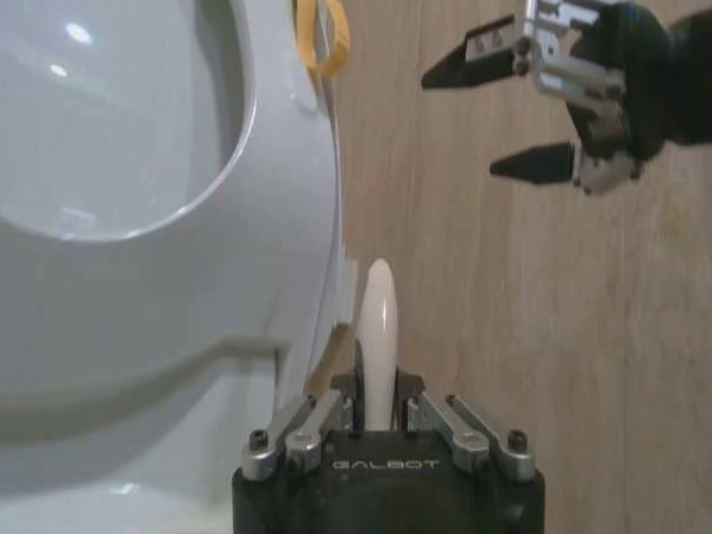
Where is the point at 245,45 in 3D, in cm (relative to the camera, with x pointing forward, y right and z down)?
(28.8, -8.4, -12.4)

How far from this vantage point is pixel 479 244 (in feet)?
1.820

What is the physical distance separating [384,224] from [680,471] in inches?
17.80

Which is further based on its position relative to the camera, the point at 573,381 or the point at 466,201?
the point at 466,201

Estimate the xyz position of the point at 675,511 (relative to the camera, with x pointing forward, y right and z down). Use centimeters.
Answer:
(38.0, 31.9, 18.4)

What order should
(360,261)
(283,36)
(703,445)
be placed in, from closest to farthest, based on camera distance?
(283,36) < (703,445) < (360,261)

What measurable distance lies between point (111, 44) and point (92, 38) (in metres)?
0.012

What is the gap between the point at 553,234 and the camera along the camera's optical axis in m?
0.492

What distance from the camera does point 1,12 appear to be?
231 mm

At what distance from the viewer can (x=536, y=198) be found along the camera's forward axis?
512mm

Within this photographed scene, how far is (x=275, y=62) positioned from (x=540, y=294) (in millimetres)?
385

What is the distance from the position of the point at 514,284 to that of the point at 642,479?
8.25 inches

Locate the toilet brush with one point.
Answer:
[377,333]

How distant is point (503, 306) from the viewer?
519 mm

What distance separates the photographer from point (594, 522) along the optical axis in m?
0.420

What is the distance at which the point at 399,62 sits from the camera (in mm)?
704

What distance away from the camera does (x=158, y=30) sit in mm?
300

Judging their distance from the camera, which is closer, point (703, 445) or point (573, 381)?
point (703, 445)
